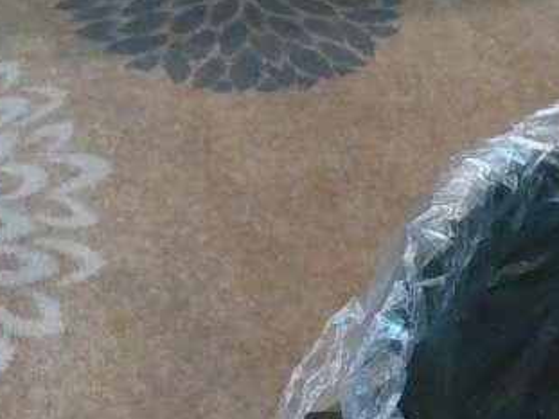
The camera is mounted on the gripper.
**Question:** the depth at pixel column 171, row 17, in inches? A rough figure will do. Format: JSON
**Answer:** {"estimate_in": 30}

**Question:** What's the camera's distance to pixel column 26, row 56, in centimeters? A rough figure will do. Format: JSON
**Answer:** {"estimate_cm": 70}

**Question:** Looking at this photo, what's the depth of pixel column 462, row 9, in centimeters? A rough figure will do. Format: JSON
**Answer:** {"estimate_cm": 81}

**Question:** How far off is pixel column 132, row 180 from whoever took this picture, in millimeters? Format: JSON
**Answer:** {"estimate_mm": 609}

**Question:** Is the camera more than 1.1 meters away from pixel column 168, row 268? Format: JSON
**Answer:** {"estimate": false}

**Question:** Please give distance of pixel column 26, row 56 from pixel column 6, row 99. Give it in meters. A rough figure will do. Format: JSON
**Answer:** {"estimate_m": 0.06}

